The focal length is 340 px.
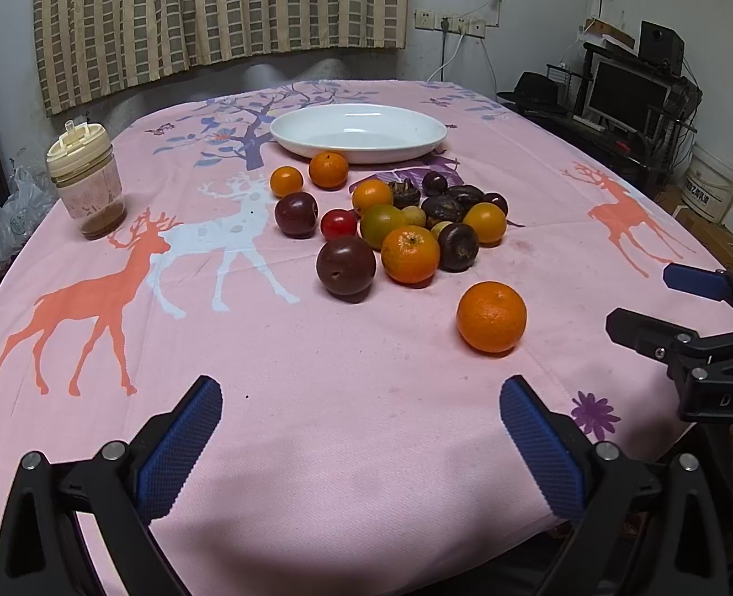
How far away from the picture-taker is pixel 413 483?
0.474 feet

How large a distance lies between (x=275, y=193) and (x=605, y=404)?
1.138 ft

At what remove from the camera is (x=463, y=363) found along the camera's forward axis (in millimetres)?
198

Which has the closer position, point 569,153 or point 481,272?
point 481,272

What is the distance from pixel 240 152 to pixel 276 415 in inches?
15.91

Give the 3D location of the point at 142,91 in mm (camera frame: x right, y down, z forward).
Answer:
(-842, -766, 892)

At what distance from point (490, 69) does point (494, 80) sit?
58 mm

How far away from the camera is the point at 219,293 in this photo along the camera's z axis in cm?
24.0

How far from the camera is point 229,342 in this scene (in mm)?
208

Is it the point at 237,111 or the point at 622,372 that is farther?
the point at 237,111

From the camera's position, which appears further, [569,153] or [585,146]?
[585,146]

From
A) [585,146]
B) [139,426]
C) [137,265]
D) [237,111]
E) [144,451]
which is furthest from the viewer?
[585,146]

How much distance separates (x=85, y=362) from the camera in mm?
183

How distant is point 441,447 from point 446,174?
0.330 meters

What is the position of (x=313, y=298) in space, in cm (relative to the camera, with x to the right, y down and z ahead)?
(-3.8, 0.0, 24.0)

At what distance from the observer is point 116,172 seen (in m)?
0.287

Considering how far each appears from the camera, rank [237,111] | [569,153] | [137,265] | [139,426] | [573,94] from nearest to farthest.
[139,426]
[137,265]
[569,153]
[237,111]
[573,94]

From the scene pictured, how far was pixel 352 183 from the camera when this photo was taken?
1.209 feet

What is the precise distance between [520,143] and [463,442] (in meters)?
0.515

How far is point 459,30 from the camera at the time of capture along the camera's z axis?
1075 millimetres

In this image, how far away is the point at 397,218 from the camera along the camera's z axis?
0.266m

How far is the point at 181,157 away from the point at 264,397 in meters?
0.438

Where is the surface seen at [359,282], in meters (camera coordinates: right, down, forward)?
(-0.005, -0.010, 0.229)
